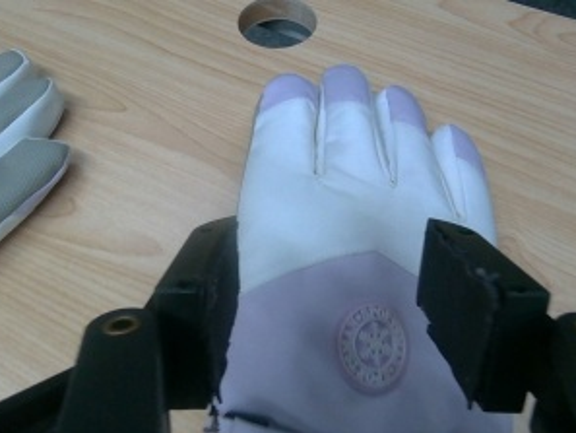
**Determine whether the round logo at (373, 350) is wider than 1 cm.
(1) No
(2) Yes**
2

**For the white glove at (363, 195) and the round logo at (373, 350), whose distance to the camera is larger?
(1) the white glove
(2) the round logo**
1

